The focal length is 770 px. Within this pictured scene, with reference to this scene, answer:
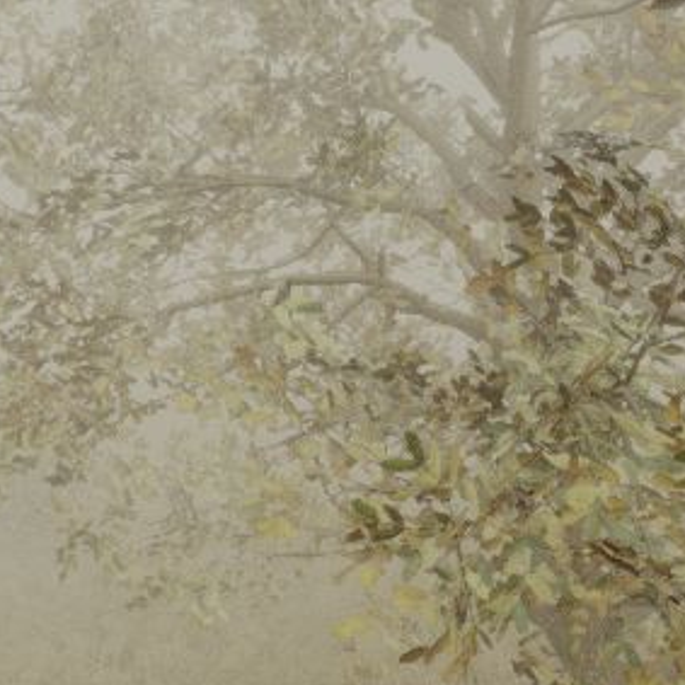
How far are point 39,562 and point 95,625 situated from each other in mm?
2324

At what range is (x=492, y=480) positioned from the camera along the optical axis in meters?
4.19

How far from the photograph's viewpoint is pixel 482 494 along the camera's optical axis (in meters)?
4.57

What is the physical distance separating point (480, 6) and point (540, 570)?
18.2ft

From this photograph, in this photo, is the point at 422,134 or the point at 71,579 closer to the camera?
the point at 422,134

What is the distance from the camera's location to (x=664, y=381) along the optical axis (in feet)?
15.7

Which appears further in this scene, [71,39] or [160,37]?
[160,37]

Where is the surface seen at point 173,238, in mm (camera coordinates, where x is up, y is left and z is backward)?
(963, 1551, -6860)

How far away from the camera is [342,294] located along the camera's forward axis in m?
10.8

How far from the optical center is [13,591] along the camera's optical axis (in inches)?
599

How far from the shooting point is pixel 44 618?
14830 millimetres

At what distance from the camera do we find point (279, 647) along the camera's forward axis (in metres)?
12.9

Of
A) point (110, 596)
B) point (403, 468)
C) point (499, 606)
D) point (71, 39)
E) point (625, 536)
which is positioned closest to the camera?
point (403, 468)

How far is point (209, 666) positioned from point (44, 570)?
16.5 feet

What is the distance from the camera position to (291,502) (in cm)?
314

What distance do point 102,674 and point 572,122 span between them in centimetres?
997

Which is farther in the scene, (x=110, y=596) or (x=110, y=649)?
(x=110, y=596)

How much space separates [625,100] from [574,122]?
81 cm

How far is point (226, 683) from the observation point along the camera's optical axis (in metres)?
12.8

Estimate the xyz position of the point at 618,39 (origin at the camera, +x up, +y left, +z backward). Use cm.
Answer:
(409, -362, -1051)

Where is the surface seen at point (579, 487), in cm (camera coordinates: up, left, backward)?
(-54, -93, -360)

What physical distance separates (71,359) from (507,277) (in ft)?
12.9

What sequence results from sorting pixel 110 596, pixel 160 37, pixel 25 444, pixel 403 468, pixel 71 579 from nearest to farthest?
pixel 403 468
pixel 25 444
pixel 160 37
pixel 110 596
pixel 71 579
